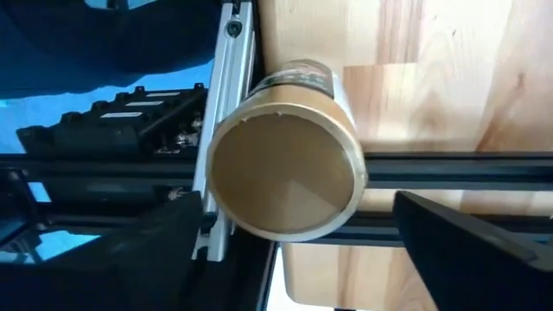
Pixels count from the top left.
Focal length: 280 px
What is the depth gap between the gripper fingertips and the black rail at <449, 168>, along the approach direction only? (Unit: m) Roughly is fine.
0.08 m
The gripper needs to line up with the black rail at <449, 168>; what side-to-side move does that take? (Unit: m) Roughly is fine.
0.11 m to the right
